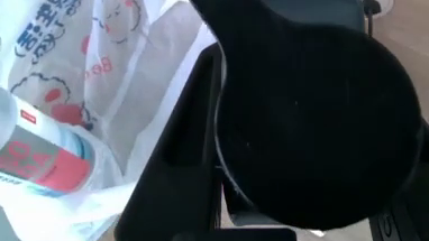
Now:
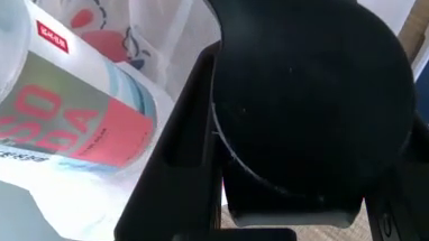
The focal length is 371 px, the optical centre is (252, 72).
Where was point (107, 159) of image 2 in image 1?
[57, 187]
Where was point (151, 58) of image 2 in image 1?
[97, 123]
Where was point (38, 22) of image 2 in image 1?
[21, 110]
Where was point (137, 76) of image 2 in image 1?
[85, 135]
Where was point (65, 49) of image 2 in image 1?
[34, 122]
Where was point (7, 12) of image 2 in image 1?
[7, 107]
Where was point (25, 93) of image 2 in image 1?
[12, 145]
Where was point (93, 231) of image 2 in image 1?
out of view
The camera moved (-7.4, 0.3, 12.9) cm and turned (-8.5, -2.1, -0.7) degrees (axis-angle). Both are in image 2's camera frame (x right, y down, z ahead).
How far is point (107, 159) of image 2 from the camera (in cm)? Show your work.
Match in image 1: (57, 187)
Lens distortion: small
Without the rotation = (57, 187) rotated by (8.5, 2.1, 0.7) degrees = (79, 125)
Parallax in y = 125 − 159 = -34 px
Pixels from centre = 125 − 72 = 53 px
Depth = (focal length × move down − pixels from centre × move ahead) ÷ parallax = (371 × 0.3 − 53 × 12.9) ÷ (-34) = (111.3 − 683.7) ÷ (-34) = -572.4 ÷ (-34) = 16.8 cm
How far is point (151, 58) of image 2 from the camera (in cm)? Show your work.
Match in image 1: (97, 123)
Lens distortion: small
Without the rotation = (97, 123) rotated by (8.5, 2.1, 0.7) degrees = (114, 66)
Parallax in x = 114 − 151 = -37 px
Pixels from centre = 114 − 252 = -138 px
Depth = (focal length × move right − pixels from centre × move ahead) ÷ parallax = (371 × (-7.4) − (-138) × 12.9) ÷ (-37) = (-2745.4 − (-1780.2)) ÷ (-37) = -965.2 ÷ (-37) = 26.1 cm
